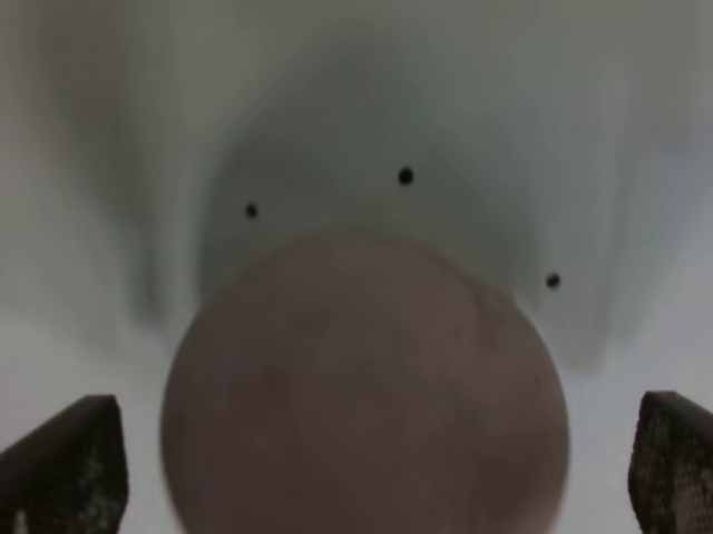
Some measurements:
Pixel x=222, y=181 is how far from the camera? I'd estimate 12.9 centimeters.
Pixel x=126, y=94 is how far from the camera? I'd estimate 12.4 centimeters.
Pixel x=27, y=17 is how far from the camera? I'd estimate 12.1 centimeters.
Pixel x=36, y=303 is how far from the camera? I'd estimate 13.7 centimeters.
